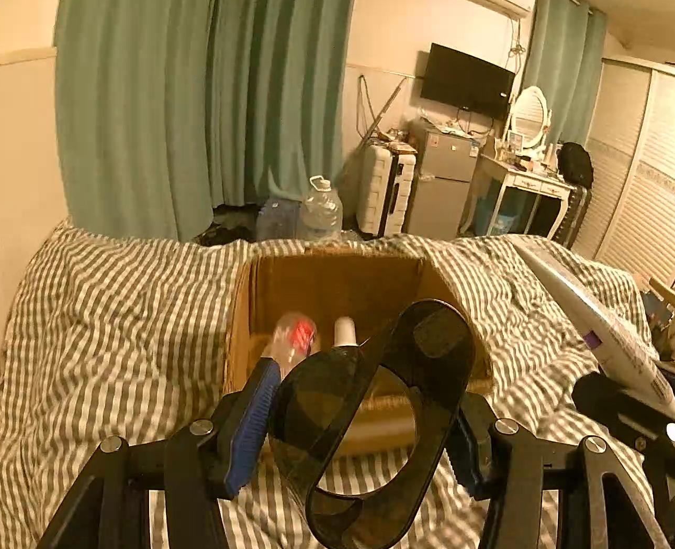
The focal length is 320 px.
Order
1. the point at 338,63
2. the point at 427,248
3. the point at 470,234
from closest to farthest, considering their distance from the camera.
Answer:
the point at 427,248
the point at 338,63
the point at 470,234

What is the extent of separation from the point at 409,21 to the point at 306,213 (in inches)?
62.37

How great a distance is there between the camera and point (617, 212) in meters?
1.876

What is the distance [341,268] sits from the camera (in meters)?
0.467

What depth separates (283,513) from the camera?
0.971 ft

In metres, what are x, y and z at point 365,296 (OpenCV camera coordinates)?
(0.044, 0.035, 0.503)

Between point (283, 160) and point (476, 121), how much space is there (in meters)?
1.486

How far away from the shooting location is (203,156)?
1.985 meters

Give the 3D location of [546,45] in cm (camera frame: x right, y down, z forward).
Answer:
(166.9, -189.8, 171.1)

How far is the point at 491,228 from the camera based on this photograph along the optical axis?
2.208 metres

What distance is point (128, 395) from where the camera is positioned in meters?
0.306

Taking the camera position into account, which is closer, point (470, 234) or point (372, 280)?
point (372, 280)

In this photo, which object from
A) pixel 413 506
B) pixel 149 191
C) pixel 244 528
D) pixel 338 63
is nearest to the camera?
pixel 413 506

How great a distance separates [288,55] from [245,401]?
2.257 m

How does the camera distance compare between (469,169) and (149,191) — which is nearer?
(149,191)

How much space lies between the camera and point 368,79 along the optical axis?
1.954 m

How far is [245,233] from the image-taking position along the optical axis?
80.49 inches

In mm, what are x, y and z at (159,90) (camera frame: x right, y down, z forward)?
(-816, -832, 1127)

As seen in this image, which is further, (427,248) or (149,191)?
(149,191)

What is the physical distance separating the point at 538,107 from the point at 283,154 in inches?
80.74

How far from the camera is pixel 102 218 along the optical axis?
2.987 ft

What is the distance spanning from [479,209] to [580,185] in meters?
0.990

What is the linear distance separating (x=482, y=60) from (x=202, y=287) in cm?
240.7
